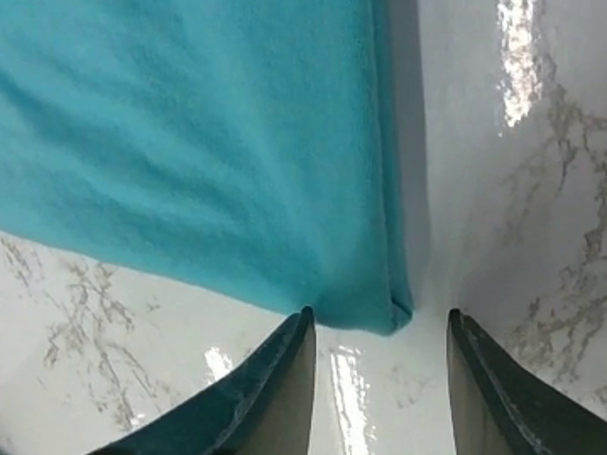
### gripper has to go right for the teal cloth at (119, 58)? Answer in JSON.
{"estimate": false}

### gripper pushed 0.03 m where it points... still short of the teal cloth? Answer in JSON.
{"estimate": true}

